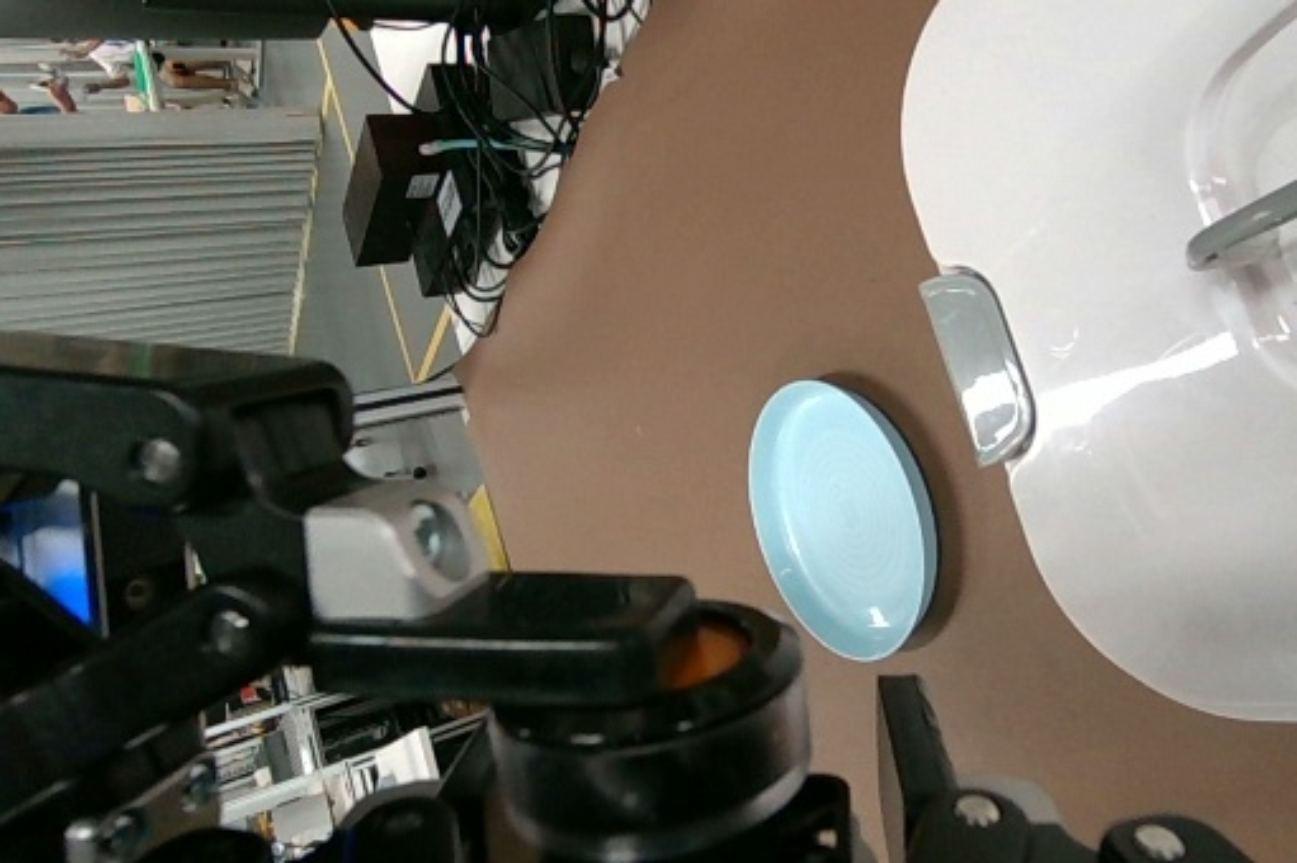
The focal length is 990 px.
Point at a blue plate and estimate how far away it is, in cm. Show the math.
Location: (833, 478)
Edges: (809, 381), (878, 657)
Apparent size = √((878 − 809)² + (657 − 381)²) = 284 px
Real size ≈ 18.0 cm
Depth = focal length × real size ÷ apparent size = 990 × 18.0 ÷ 284 = 62.7 cm
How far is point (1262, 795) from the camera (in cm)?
43.0
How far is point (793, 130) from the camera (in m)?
0.64
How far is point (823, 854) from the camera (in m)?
0.12
